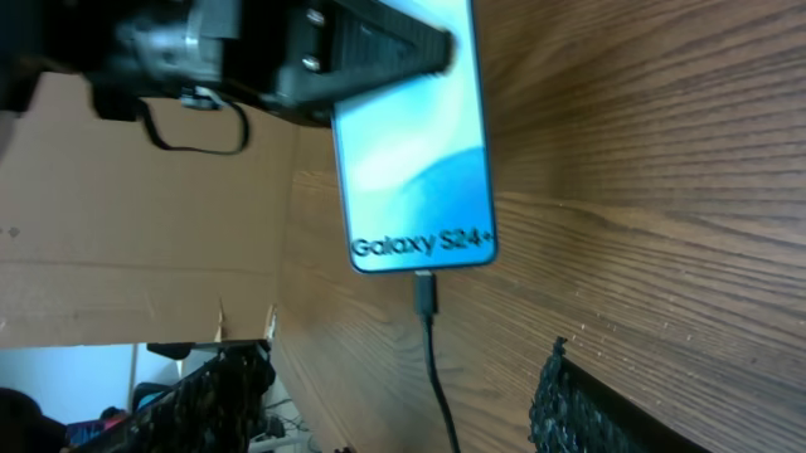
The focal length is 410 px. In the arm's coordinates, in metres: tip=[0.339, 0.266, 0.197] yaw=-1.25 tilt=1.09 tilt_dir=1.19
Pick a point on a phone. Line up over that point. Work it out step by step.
Phone: at (409, 131)
Spot straight below the gripper: (735, 335)
Error right in the picture ~ -0.070 m
Error up in the picture ~ 0.098 m
Picture right, in the arm's axes = (cos(yaw), sin(yaw)) = (cos(-1.25), sin(-1.25)) = (0.315, -0.949)
Picture up, in the arm's axes = (-sin(yaw), cos(yaw)) = (0.949, 0.315)
Move = error right * picture right + error up * picture up = -0.070 * (0.315, -0.949) + 0.098 * (0.949, 0.315) = (0.071, 0.097) m
Goal = tip + move = (0.339, 0.266) + (0.071, 0.097) = (0.410, 0.363) m
Distance to move = sqrt(0.071**2 + 0.097**2) = 0.120 m
Lined up before moving (within 0.02 m)? 0.120 >= 0.02, so no
